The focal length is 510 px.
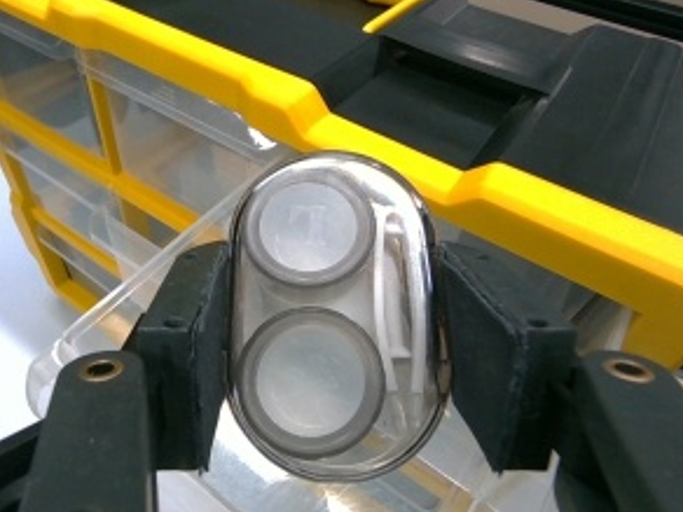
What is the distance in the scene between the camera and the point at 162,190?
26.4 centimetres

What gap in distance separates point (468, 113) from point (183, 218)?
0.15 metres

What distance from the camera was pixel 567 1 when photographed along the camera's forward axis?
936 millimetres

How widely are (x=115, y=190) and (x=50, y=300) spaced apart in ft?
0.81

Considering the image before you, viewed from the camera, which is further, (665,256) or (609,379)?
(665,256)

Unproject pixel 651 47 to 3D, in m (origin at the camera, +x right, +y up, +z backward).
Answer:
(0.131, 0.089, -0.229)

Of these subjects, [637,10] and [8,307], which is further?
[637,10]

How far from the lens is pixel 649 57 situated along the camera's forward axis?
0.730 ft

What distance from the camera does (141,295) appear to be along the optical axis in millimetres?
136

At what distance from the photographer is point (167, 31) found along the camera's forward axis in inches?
7.53

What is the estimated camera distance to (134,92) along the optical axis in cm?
20.7

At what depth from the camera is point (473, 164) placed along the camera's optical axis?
0.16 m

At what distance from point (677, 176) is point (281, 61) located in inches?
5.22

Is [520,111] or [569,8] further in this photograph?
[569,8]

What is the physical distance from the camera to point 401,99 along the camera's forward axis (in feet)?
0.62

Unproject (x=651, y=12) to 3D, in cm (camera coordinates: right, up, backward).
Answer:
(50.3, 39.9, -88.2)

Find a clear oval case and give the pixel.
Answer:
(330, 277)

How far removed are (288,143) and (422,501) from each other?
8.83 inches
